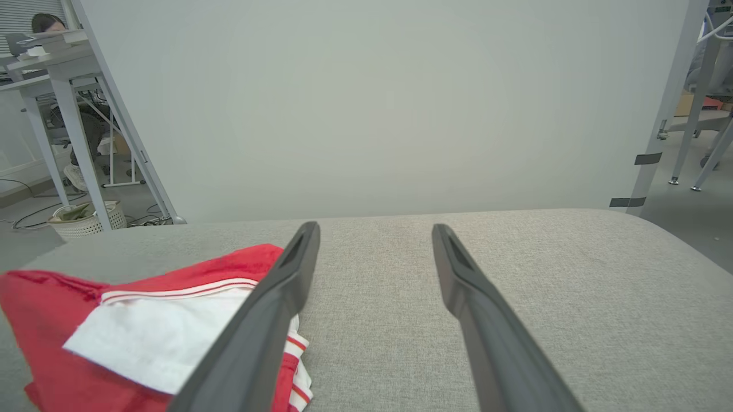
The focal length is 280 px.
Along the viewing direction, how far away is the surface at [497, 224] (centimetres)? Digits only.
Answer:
41.0
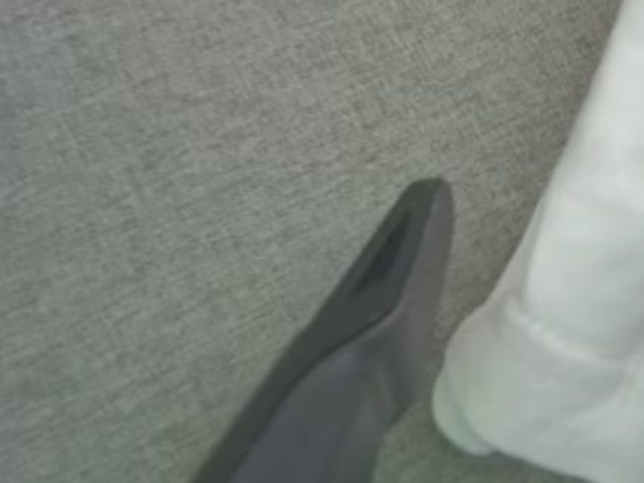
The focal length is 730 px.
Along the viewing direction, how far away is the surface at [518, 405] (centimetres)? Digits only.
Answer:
10.5
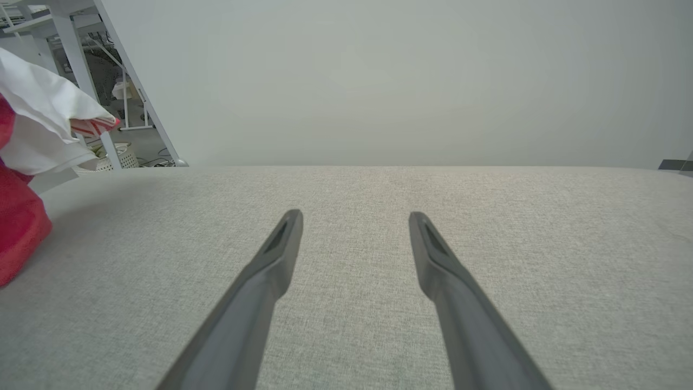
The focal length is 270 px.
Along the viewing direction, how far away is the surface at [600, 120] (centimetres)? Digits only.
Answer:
43.1
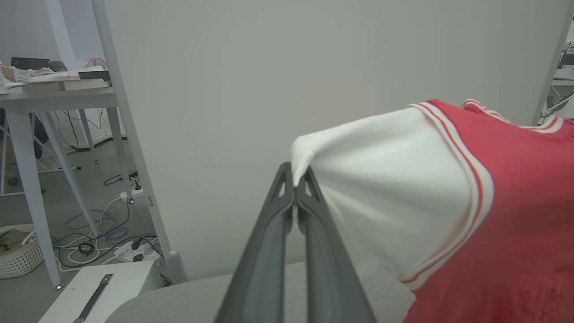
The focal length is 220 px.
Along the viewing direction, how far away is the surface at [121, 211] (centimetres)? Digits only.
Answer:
133.3
